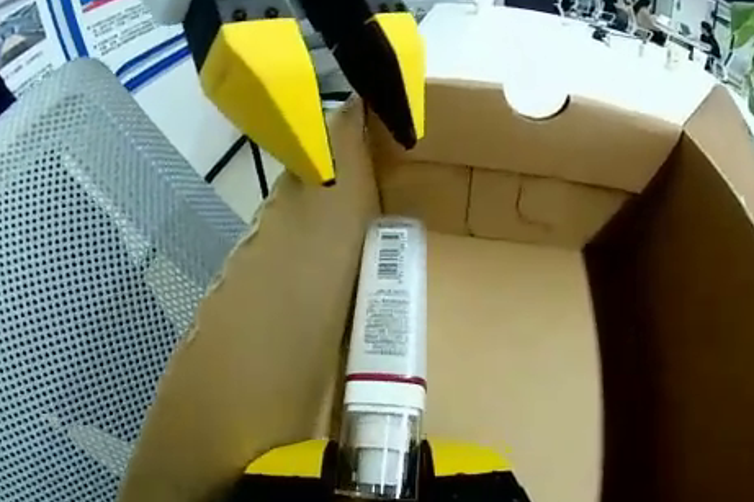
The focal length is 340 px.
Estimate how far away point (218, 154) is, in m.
1.68
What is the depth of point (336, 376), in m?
0.14
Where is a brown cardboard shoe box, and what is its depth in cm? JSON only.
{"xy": [630, 340], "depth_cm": 13.2}
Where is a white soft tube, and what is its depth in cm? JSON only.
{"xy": [380, 439], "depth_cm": 10.8}
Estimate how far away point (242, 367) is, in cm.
8.2
